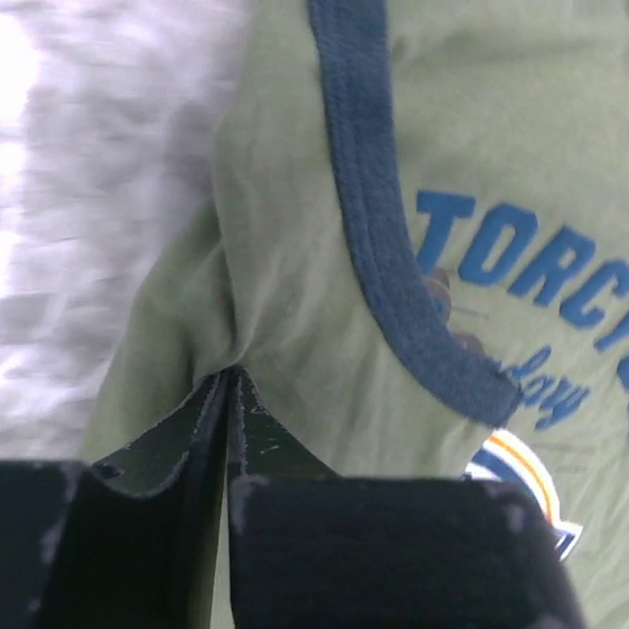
The sideways correction needed to align the end effector with the fabric @ (526,180) is 0.09 m right.
Only counting the approach direction, the fabric @ (526,180) is forward of the fingertip plane by 0.05 m.
